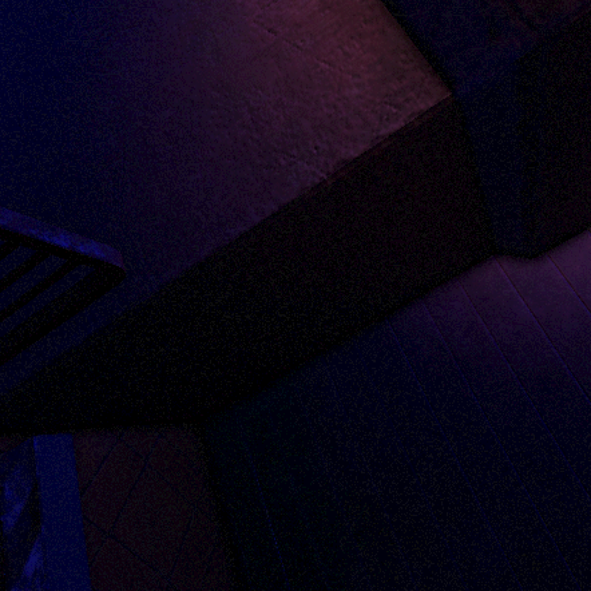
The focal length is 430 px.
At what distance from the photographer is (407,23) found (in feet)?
8.40

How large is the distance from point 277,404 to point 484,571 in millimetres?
2984

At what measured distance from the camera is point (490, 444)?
4.51m

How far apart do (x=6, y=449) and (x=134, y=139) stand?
301 cm

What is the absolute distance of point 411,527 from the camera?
15.6ft

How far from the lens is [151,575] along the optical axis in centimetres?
476

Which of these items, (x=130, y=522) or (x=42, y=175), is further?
(x=130, y=522)

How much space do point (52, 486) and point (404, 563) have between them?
3547 mm

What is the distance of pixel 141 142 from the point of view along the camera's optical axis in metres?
3.64

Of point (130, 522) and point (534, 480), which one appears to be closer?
point (534, 480)

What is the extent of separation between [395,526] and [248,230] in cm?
386

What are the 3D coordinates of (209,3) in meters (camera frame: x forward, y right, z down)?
(3.65, -0.72, -2.52)

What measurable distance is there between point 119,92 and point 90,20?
4.19ft

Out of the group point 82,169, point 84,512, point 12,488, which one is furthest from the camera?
point 84,512

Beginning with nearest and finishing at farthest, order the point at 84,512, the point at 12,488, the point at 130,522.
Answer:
1. the point at 12,488
2. the point at 84,512
3. the point at 130,522

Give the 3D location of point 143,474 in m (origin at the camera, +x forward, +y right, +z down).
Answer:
(5.29, -1.70, 2.03)

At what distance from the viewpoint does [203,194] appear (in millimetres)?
3146

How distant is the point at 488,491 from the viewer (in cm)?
443

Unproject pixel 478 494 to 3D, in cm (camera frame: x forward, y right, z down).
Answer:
(447, 196, 209)

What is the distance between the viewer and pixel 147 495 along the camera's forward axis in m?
5.19

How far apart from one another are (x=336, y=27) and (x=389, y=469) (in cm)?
450

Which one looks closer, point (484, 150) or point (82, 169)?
point (484, 150)

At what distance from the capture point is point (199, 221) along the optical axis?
3103 mm
